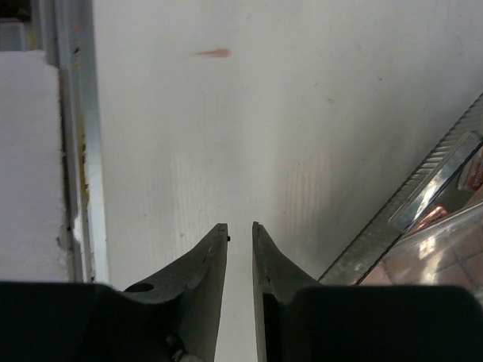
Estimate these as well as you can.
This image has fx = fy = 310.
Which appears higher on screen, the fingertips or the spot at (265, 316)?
In the shot, the fingertips appear higher than the spot at (265, 316).
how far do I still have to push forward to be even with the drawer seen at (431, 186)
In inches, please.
1.3 inches more.
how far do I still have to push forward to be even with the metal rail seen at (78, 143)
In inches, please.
5.4 inches more.
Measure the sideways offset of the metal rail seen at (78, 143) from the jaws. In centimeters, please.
15.7 centimeters left, roughly.
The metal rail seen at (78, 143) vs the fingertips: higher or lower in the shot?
In the shot, the metal rail seen at (78, 143) appears higher than the fingertips.
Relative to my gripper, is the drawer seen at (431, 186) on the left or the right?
Right for the drawer seen at (431, 186).
